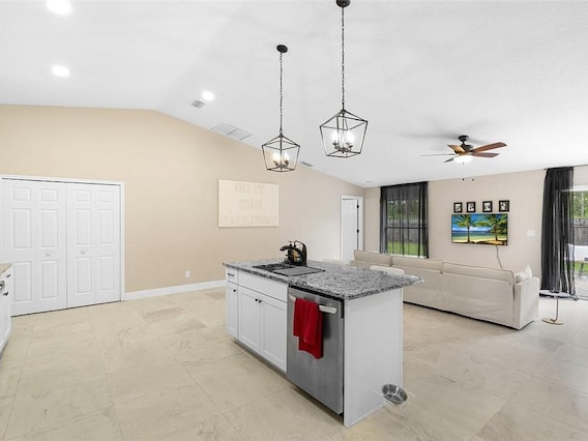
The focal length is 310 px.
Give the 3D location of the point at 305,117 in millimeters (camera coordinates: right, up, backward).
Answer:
(199, 1668, -5047)

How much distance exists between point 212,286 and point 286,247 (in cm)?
358

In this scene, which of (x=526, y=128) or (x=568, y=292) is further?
(x=568, y=292)

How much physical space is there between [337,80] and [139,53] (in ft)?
7.66

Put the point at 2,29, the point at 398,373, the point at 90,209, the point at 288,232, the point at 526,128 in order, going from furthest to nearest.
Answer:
1. the point at 288,232
2. the point at 90,209
3. the point at 526,128
4. the point at 2,29
5. the point at 398,373

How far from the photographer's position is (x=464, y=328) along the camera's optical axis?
156 inches

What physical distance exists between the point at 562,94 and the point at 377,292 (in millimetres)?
3312

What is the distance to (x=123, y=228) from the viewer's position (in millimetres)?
5417

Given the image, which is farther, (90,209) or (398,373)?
(90,209)

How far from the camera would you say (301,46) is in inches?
131

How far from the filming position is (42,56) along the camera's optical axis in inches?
136

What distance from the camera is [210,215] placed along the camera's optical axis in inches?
250

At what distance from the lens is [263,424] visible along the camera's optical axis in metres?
2.16

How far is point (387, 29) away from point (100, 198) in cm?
492

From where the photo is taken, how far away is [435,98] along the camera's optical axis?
3.88m

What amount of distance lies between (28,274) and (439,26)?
614 centimetres

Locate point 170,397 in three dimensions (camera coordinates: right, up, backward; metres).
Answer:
(-0.99, -1.42, -2.53)

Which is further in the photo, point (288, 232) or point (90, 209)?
point (288, 232)

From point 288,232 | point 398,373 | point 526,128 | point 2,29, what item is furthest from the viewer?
point 288,232

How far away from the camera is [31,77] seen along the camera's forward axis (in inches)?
152

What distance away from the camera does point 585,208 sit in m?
5.51

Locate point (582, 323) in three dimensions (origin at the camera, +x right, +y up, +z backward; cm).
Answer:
(396, -141, -418)

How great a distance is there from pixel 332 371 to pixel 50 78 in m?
4.69
